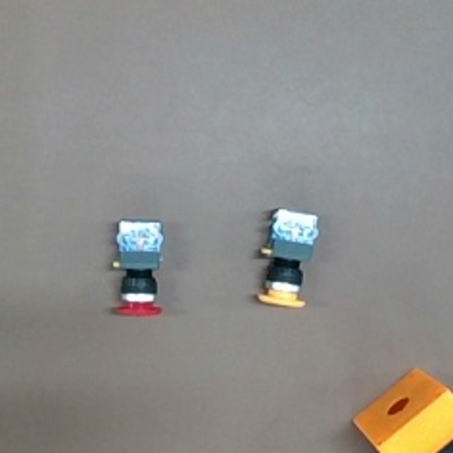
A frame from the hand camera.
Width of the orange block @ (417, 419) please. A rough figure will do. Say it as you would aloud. Seventy millimetres.
